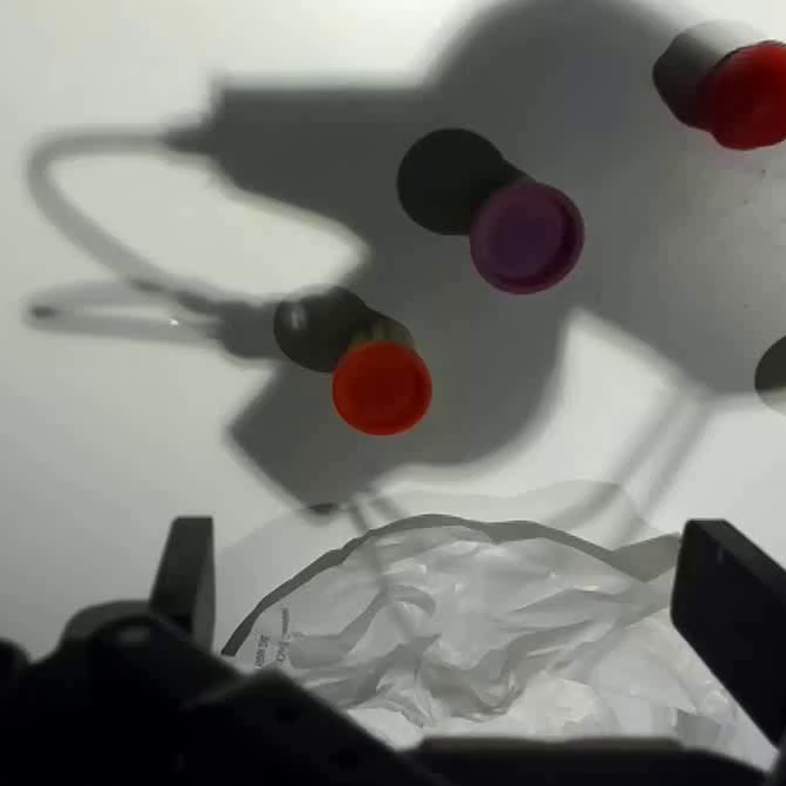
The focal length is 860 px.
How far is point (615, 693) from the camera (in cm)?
57.5
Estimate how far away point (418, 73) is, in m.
0.42
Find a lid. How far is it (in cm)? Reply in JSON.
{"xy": [383, 384], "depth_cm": 44.9}
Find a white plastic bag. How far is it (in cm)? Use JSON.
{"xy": [451, 628], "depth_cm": 55.5}
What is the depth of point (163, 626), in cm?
11.7
